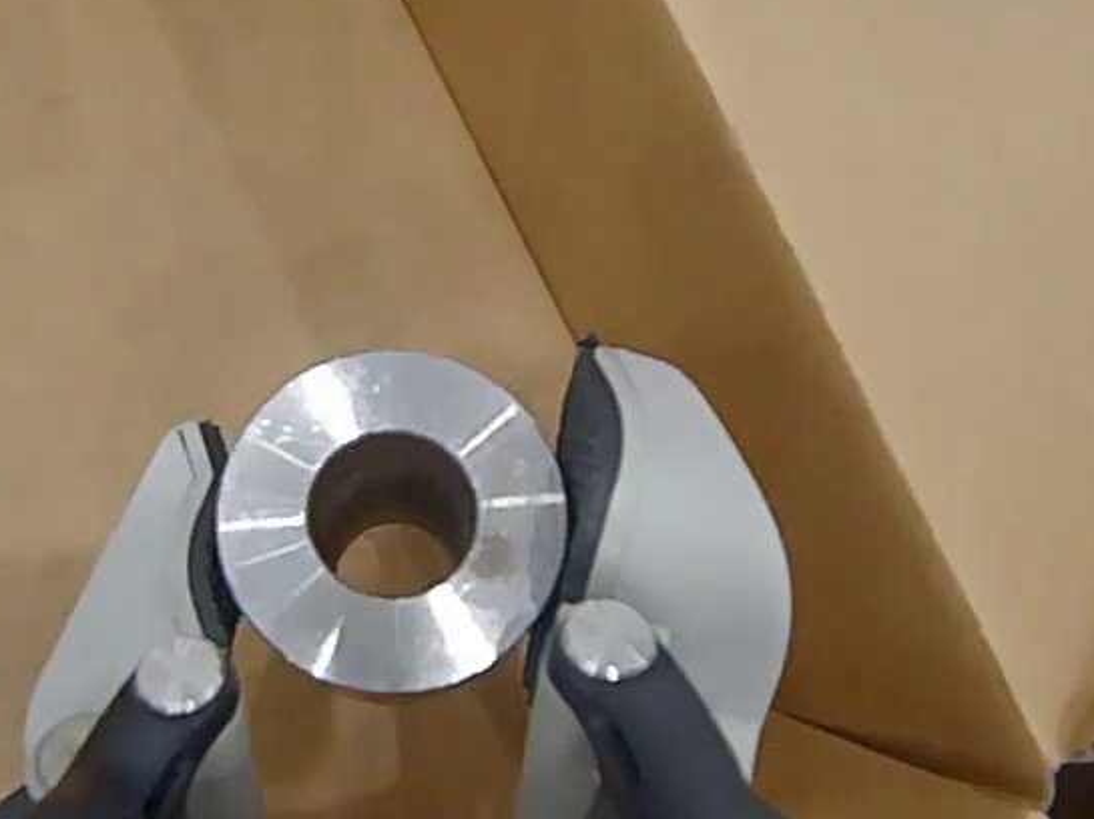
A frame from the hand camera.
Q: how wide would u say the steel bushing is
Give it in metres. Roughly is fine. Answer in JSON.
A: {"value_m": 0.04}
Q: distance camera the steel bushing
Give it in metres. Roughly is fine. Answer in JSON.
A: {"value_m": 0.11}
